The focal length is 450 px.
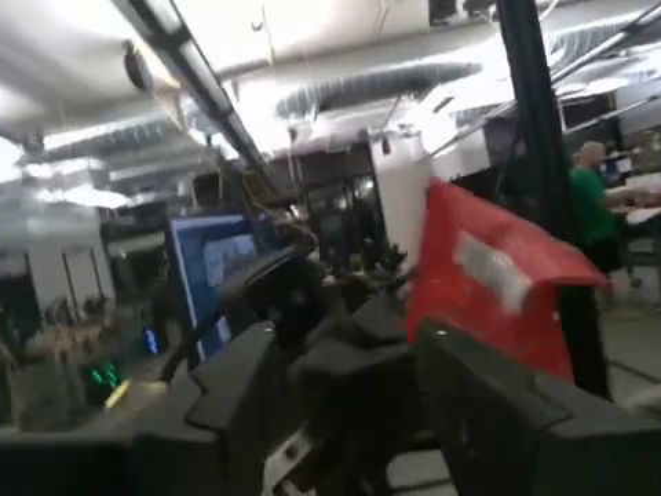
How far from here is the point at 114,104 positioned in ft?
13.527

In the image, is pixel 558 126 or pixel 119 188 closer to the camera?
pixel 558 126

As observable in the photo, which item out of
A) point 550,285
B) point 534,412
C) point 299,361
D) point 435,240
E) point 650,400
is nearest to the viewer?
point 534,412

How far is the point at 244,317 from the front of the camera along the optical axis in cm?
24.1

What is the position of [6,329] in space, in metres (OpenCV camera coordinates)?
(-3.187, 0.806, 4.137)

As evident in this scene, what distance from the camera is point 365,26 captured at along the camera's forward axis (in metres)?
3.866

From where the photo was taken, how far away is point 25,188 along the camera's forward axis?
458.0cm

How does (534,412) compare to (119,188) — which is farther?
(119,188)

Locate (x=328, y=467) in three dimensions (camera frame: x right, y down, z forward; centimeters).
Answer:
(-0.1, 9.9, 20.0)

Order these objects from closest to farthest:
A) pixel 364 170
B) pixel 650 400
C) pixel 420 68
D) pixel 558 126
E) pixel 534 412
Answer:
pixel 534 412
pixel 558 126
pixel 650 400
pixel 420 68
pixel 364 170

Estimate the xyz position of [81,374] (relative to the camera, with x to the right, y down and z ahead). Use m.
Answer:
(-2.702, 1.370, 4.638)

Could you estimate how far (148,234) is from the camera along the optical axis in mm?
5344

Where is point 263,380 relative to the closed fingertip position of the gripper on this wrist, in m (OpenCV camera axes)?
(-0.015, 0.005, -0.027)

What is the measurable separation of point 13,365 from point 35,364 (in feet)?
0.678

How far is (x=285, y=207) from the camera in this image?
5294mm

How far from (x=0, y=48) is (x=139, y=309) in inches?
120.88

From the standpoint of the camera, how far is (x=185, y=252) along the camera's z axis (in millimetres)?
1071

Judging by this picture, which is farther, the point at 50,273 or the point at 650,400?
the point at 50,273

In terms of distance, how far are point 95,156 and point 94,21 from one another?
1.839 m

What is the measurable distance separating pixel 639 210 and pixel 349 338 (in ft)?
14.719

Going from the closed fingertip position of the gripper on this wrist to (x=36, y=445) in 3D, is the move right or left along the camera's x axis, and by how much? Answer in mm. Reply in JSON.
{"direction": "left", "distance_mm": 26}

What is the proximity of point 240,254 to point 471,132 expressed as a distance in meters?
4.755

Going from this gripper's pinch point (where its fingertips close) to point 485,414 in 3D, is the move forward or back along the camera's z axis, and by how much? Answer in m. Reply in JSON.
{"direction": "back", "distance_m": 0.036}

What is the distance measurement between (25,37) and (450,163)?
4.417 metres

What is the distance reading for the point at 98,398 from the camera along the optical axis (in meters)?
4.784

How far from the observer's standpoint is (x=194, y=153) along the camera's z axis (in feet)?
16.392

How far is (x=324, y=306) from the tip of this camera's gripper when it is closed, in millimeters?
153
